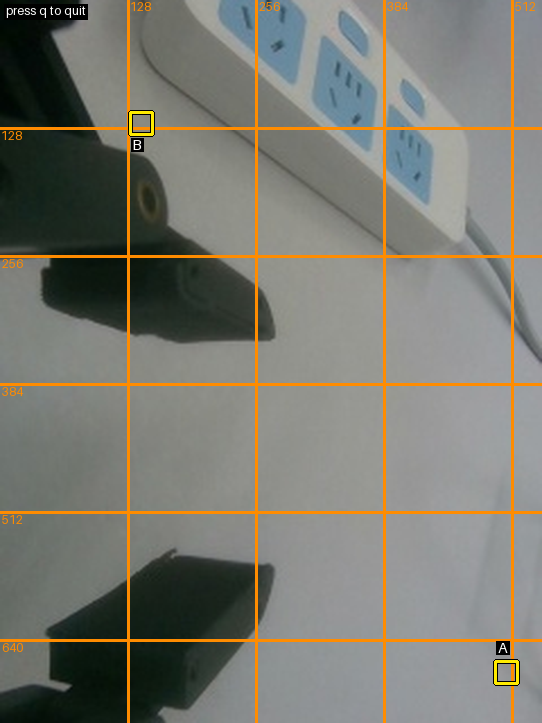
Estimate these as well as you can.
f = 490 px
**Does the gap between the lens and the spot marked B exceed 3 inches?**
yes

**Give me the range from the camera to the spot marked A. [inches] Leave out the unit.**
10.5

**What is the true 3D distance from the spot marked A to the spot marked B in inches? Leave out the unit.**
13.0

